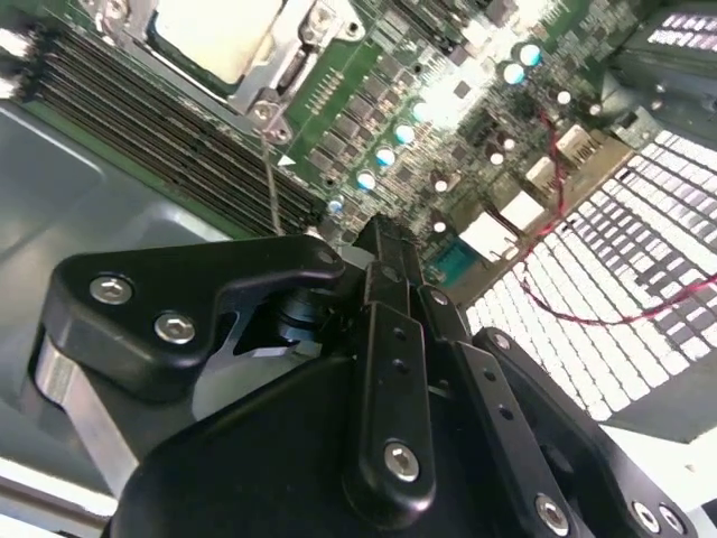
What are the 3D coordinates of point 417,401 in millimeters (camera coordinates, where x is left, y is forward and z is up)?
(-10, 75, -23)

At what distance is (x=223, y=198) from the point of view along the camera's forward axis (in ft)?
0.748

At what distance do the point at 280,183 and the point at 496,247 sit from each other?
0.109 meters

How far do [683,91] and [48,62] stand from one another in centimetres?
25.8

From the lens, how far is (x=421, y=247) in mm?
241

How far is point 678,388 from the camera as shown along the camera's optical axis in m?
0.119

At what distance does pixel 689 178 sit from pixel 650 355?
2.59 inches

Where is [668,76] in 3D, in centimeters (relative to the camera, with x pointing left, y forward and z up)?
(-11.8, 16.6, 7.2)

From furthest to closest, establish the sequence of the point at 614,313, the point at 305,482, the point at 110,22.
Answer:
the point at 110,22
the point at 614,313
the point at 305,482

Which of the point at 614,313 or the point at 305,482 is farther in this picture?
the point at 614,313

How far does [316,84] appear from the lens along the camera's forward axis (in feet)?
0.650

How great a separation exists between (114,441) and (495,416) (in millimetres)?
62

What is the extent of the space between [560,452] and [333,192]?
162 mm

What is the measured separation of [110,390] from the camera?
67 millimetres

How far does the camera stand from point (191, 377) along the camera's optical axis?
0.069 metres

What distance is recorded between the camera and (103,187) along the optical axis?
0.676 feet

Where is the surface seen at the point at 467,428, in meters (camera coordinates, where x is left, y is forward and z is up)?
(-0.020, 0.081, -0.030)

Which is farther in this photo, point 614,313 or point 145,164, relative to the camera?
point 145,164

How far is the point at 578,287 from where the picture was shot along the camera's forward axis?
166mm

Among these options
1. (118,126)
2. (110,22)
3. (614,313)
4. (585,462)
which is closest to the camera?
(585,462)

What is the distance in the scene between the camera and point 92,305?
66 mm

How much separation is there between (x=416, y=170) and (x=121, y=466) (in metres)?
0.185

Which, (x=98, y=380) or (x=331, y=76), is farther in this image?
(x=331, y=76)
